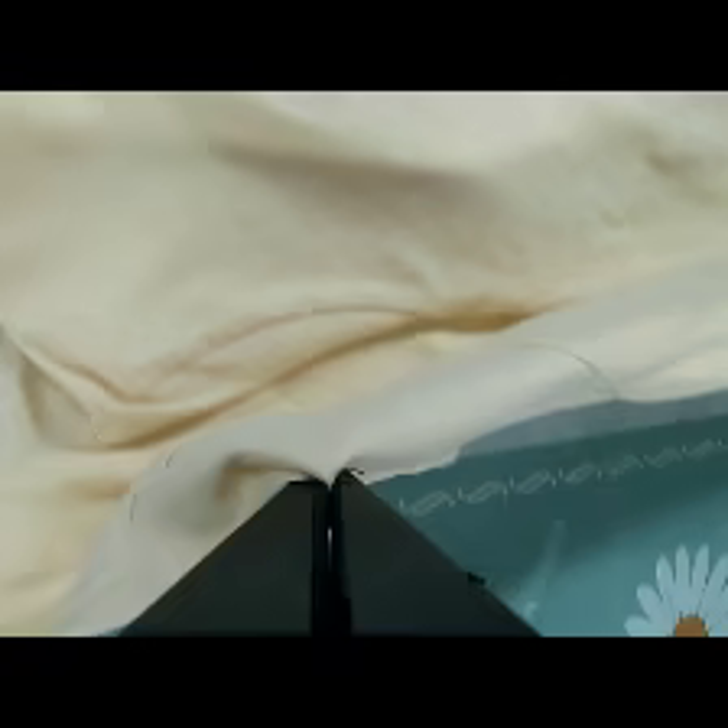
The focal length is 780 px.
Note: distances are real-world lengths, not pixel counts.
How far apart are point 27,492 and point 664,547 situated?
359 mm

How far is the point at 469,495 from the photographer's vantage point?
39.1 centimetres

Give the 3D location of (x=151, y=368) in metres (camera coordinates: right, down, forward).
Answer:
(-0.074, -0.003, 0.308)

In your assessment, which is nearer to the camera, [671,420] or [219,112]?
[219,112]

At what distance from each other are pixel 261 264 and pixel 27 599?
0.16 m

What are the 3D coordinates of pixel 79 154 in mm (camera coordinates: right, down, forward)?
(-98, -84, 295)

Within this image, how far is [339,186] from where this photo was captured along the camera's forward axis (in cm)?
35.0

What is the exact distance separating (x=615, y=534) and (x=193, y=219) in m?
0.29

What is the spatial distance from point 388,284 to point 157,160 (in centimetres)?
12.1

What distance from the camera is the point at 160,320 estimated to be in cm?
31.1

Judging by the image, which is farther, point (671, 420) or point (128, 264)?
point (671, 420)

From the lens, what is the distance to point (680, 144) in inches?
18.33

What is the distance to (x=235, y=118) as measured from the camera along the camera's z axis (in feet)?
1.06

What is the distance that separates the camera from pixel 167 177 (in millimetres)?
313

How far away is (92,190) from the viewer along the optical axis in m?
0.30

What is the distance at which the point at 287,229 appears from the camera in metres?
0.34

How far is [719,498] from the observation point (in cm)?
48.9

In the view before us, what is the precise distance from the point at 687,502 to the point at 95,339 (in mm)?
363

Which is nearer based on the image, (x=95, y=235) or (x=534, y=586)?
(x=95, y=235)

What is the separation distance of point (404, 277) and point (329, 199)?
54mm

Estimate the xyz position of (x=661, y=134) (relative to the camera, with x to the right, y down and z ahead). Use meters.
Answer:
(0.189, -0.142, 0.457)
